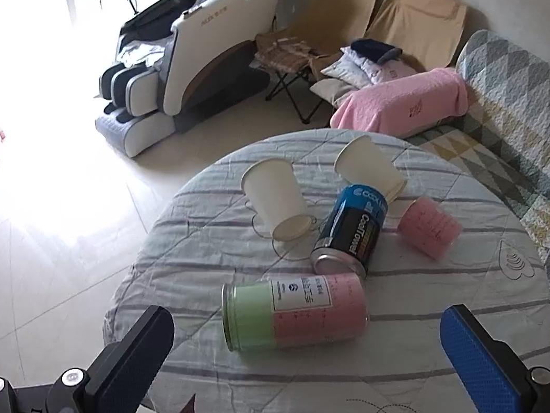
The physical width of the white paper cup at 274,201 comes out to 63 millimeters.
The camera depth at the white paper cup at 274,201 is 378 millimeters.
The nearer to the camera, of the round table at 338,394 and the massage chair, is the round table.
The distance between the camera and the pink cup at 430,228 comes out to 362 millimeters.
